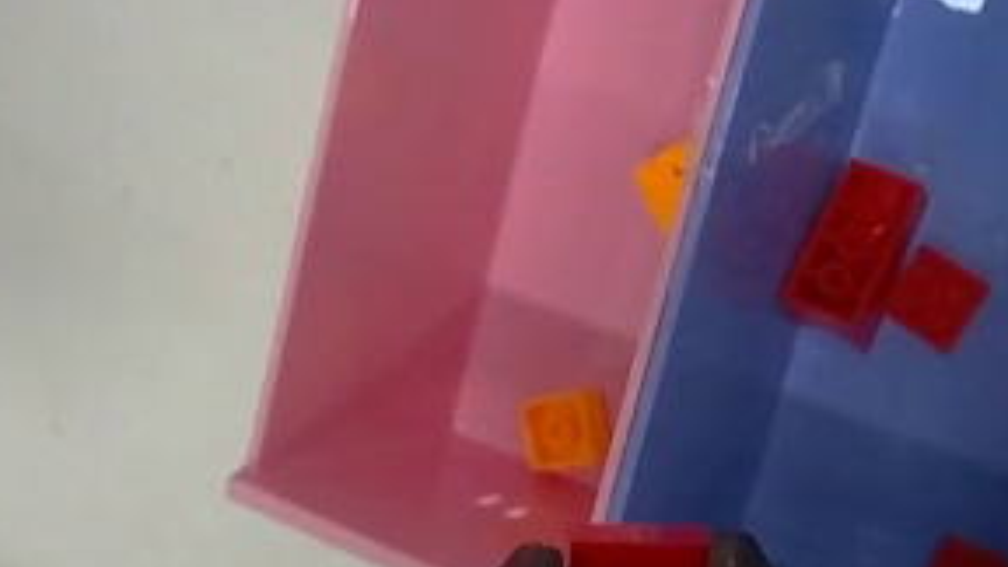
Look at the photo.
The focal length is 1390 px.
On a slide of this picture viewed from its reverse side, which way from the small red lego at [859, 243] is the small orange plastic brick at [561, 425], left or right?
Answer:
right
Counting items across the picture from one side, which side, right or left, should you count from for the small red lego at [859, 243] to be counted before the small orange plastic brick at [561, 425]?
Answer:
right
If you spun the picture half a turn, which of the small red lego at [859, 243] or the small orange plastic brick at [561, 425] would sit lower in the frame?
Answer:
the small red lego
